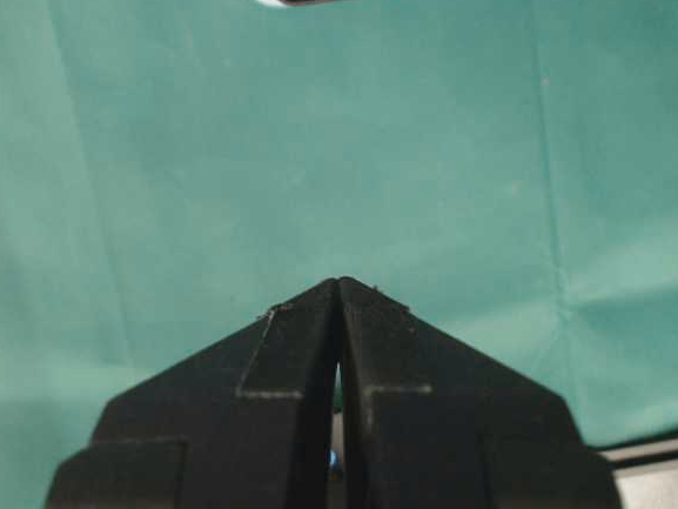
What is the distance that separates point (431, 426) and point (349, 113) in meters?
0.334

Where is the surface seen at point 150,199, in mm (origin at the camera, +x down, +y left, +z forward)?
(-29, 100, 407)

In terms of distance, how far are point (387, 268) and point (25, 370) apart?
209mm

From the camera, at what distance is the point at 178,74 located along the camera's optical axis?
0.395 metres

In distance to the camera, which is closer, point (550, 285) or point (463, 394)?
point (463, 394)

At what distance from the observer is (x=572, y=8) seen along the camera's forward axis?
1.310ft

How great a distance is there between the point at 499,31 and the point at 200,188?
6.99 inches

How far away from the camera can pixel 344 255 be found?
0.420m

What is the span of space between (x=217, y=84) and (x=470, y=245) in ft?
0.527

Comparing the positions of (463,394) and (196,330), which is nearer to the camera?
(463,394)

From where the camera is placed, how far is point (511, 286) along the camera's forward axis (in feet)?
1.405

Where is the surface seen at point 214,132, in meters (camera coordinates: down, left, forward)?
(-0.064, 0.065, 0.402)

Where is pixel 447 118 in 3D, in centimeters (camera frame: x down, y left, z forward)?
(-7.2, -5.7, 40.7)

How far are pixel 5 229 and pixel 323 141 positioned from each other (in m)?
0.176

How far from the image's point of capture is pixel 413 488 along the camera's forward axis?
0.073m

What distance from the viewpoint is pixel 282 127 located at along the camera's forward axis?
40.3cm

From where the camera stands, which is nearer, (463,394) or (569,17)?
(463,394)

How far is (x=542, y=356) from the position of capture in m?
0.438

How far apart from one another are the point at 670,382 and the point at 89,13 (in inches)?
14.96

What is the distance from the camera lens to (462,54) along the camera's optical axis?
0.400m

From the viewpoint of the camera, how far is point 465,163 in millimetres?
412
